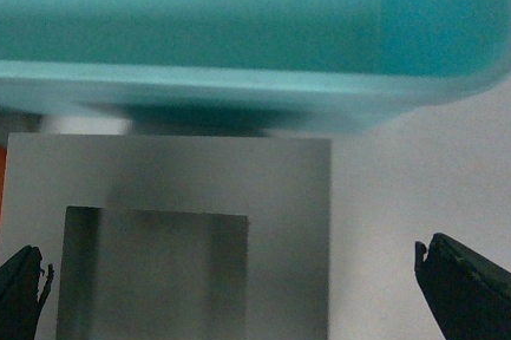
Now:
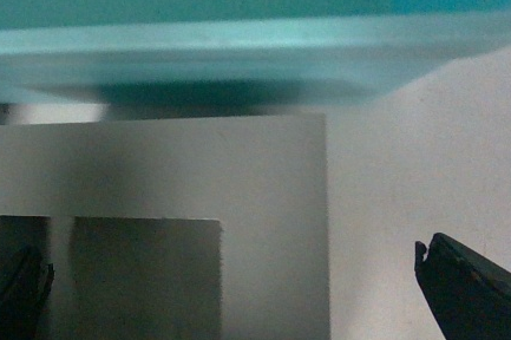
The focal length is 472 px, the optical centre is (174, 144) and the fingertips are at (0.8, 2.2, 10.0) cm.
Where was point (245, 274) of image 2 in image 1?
[266, 258]
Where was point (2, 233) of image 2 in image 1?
[68, 219]
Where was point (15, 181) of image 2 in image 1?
[81, 179]
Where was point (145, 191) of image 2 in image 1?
[190, 192]
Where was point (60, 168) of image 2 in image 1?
[119, 170]
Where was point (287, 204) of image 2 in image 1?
[300, 206]
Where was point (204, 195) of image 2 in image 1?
[236, 196]
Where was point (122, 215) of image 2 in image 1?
[170, 209]
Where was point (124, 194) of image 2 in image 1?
[173, 193]
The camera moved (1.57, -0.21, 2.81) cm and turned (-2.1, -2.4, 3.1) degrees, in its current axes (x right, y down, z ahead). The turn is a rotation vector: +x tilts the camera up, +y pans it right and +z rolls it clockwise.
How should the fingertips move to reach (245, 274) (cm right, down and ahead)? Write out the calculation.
In image 1: (266, 258)
Lens distortion: small
With the camera's turn undone = (266, 258) rotated by (2.1, 2.4, -3.1) degrees = (291, 235)
Shift in x = 291 - 245 = 46 px
Pixels from centre = 291 - 174 = 117 px
Depth = (focal length · move right - pixels from centre · move ahead) / shift = (472 · 1.57 - 117 · 2.81) / 46 = (741.04 - 328.77) / 46 = 412.27 / 46 = 9.0 cm
Right of the camera = (x - centre x) · depth / focal length = (245 - 174) · 9.0 / 472 = 1.4 cm
Down from the camera = (y - centre y) · depth / focal length = (274 - 144) · 9.0 / 472 = 2.5 cm
Offset = (right, down, depth) - fingertips = (1.4, 2.5, 9.0) - (0.8, 2.2, 10.0) = (0.6, 0.3, -1.0) cm
Between the fingers? yes
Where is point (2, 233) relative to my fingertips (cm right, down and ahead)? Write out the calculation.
In image 1: (68, 219)
Lens distortion: small
With the camera's turn undone = (68, 219) rotated by (2.1, 2.4, -3.1) degrees = (93, 206)
Shift in x = 93 - 2 = 91 px
Pixels from centre = 93 - 174 = -81 px
Depth = (focal length · move right - pixels from centre · move ahead) / shift = (472 · 1.57 - (-81) · 2.81) / 91 = (741.04 - (-227.61)) / 91 = 968.65 / 91 = 10.6 cm
Right of the camera = (x - centre x) · depth / focal length = (2 - 174) · 10.6 / 472 = -3.9 cm
Down from the camera = (y - centre y) · depth / focal length = (233 - 144) · 10.6 / 472 = 2.0 cm
Offset = (right, down, depth) - fingertips = (-3.9, 2.0, 10.6) - (0.8, 2.2, 10.0) = (-4.7, -0.2, 0.6) cm
Between the fingers? maybe
